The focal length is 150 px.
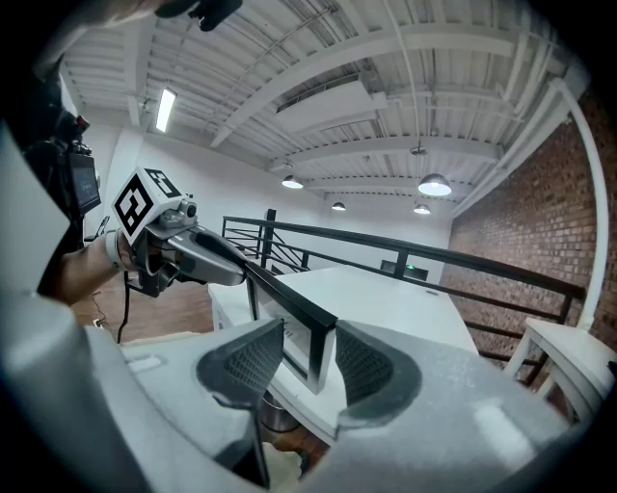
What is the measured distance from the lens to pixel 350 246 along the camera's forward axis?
596.5 cm

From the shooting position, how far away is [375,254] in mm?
5504

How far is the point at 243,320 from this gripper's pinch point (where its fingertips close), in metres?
0.197

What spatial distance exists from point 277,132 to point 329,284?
355.8 cm

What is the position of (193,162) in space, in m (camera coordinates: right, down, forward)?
(-2.830, -2.032, 2.628)

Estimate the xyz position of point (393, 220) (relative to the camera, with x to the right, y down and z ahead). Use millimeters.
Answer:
(3274, -1034, 5318)

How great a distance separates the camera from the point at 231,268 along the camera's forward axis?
16.1 centimetres

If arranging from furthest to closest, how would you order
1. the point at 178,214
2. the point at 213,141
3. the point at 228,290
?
the point at 213,141 > the point at 228,290 > the point at 178,214

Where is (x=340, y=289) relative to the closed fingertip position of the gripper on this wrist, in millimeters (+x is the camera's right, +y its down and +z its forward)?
(109, 96, 387)

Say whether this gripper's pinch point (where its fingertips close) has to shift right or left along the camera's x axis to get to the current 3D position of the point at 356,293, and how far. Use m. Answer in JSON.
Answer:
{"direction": "right", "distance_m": 0.160}

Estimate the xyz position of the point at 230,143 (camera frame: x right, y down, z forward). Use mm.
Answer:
(-2174, -2782, 3154)

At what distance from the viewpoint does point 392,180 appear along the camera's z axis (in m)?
3.951

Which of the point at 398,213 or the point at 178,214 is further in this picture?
the point at 398,213

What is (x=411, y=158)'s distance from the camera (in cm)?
272.1

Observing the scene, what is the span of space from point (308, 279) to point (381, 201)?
609.1 centimetres

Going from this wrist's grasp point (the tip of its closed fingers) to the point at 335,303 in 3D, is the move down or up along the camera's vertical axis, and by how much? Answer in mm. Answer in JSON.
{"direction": "down", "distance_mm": 100}

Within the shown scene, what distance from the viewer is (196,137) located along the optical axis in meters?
2.441

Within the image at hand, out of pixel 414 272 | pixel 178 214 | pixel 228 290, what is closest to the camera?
pixel 178 214

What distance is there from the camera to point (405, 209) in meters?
5.061

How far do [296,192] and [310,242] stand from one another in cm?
211.5

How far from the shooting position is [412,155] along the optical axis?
259.7 centimetres

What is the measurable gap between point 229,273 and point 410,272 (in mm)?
6520

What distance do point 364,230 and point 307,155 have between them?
150.36 inches

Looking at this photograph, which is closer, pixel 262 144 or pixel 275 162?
pixel 262 144

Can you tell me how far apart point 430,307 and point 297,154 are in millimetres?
4240

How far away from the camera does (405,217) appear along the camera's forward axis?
5.080m
